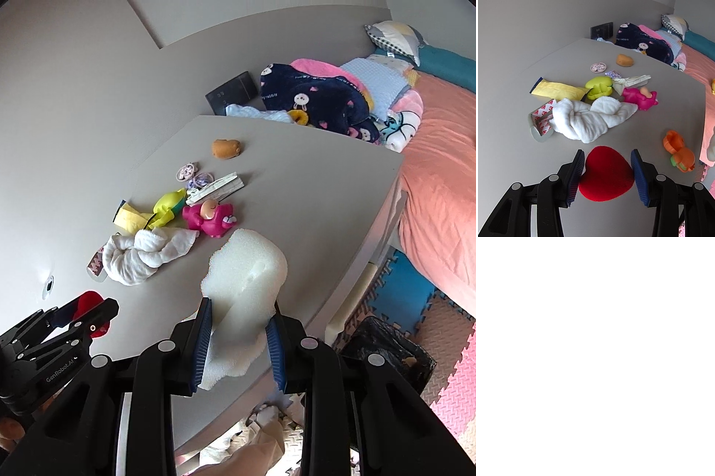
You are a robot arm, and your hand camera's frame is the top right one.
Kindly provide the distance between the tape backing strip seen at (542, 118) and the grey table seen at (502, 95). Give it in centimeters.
That's roughly 19.4 centimeters.
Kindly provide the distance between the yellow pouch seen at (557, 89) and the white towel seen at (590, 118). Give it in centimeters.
That's roughly 10.9 centimeters.
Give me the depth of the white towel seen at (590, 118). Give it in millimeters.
About 177 millimeters from the camera.
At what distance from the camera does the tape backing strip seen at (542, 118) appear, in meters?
Its depth is about 0.193 meters.
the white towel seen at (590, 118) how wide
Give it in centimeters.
It measures about 5.5 centimeters.
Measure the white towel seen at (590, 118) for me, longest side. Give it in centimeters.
It's about 12.1 centimeters long.
